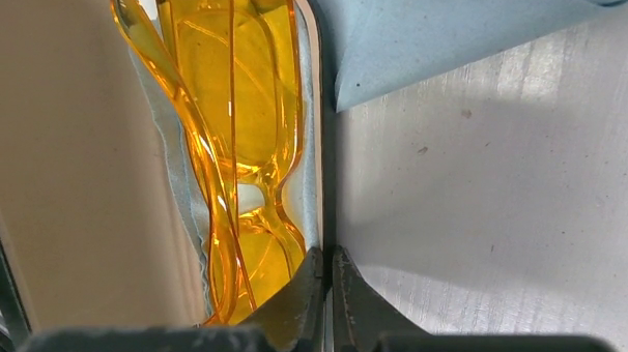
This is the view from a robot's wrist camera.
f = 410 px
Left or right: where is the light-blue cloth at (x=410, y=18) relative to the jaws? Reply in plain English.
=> Hmm, right.
